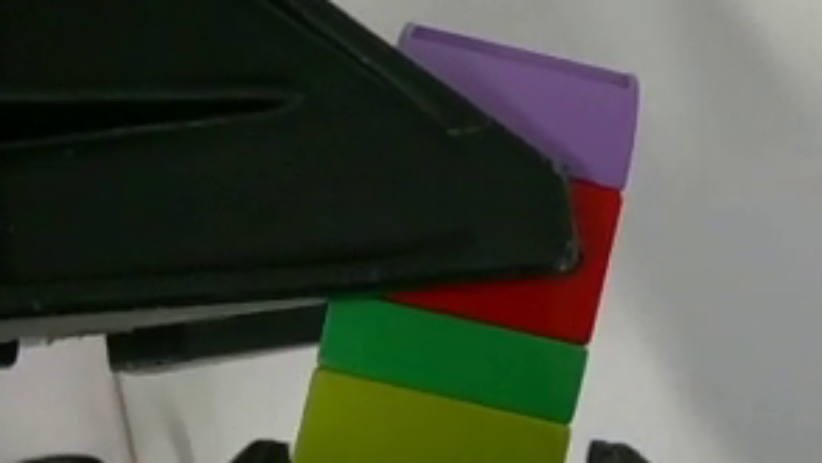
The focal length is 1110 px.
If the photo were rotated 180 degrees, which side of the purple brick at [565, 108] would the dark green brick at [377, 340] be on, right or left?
Right
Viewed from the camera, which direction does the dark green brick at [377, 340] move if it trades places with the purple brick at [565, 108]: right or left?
Right
